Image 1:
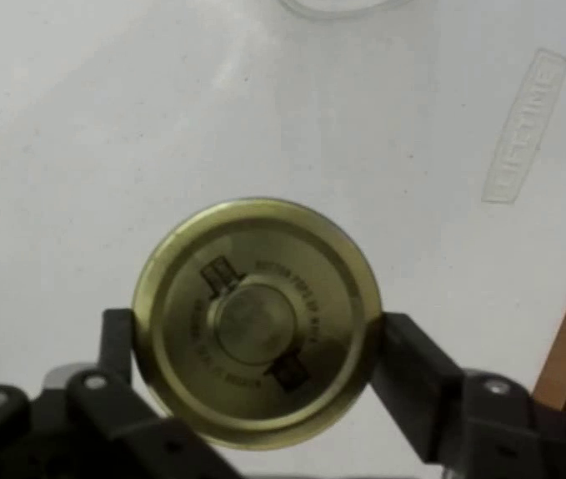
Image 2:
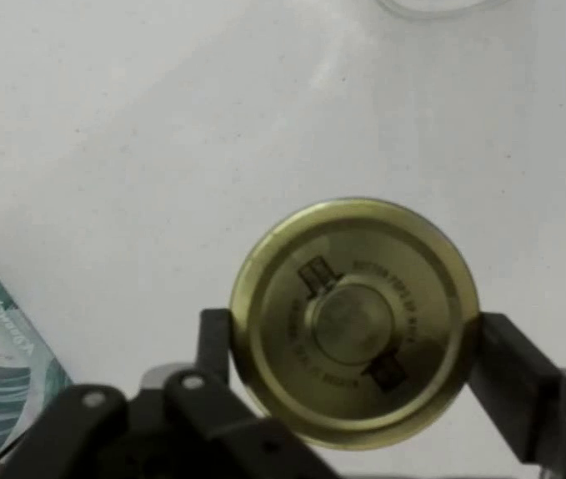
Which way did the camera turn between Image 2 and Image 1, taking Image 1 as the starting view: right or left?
left
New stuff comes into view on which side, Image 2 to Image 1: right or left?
right
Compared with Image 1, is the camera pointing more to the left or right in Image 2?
left
